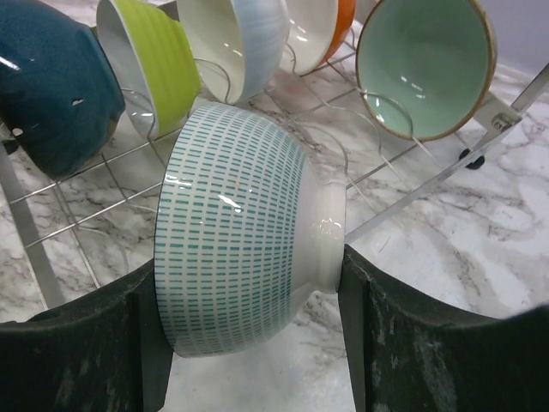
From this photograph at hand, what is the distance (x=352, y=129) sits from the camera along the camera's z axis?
0.360 m

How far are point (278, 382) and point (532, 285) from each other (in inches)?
9.14

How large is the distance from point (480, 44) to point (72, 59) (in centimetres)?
26.6

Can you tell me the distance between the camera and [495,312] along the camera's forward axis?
0.899 feet

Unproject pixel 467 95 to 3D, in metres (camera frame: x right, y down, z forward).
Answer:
(0.143, -0.085, 0.251)

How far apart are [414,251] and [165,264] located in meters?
0.250

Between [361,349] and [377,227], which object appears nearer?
[361,349]

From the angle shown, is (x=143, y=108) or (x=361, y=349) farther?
(x=143, y=108)

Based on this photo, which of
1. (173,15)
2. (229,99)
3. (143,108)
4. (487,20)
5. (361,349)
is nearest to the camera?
(361,349)

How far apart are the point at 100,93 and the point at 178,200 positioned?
161 mm

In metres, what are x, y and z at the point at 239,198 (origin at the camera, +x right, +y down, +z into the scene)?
(-0.012, -0.003, 0.106)

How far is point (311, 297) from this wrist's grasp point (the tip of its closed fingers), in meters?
0.136

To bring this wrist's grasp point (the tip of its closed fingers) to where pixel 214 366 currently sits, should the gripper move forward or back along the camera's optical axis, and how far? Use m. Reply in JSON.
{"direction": "forward", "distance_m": 0.093}

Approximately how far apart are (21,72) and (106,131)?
5.9cm

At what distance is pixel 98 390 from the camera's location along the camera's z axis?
7.1 cm

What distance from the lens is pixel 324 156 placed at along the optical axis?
34.0 cm

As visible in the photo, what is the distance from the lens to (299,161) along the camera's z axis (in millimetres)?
127

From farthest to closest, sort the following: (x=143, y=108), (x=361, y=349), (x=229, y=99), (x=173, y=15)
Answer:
(x=173, y=15) → (x=229, y=99) → (x=143, y=108) → (x=361, y=349)

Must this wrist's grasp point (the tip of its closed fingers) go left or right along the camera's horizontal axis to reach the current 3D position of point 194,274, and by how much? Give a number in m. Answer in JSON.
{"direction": "left", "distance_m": 0.019}

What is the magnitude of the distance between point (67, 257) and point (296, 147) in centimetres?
23.9

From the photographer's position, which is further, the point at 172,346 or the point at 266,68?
the point at 266,68

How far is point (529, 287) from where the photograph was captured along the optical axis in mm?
286

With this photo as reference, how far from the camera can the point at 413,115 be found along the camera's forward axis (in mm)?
297

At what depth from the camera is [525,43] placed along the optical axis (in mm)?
406

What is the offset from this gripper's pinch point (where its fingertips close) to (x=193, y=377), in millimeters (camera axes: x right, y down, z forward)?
(-54, 101, 90)

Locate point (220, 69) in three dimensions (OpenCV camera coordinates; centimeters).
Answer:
(-5.4, -13.3, 31.9)

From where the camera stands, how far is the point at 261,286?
4.32 inches
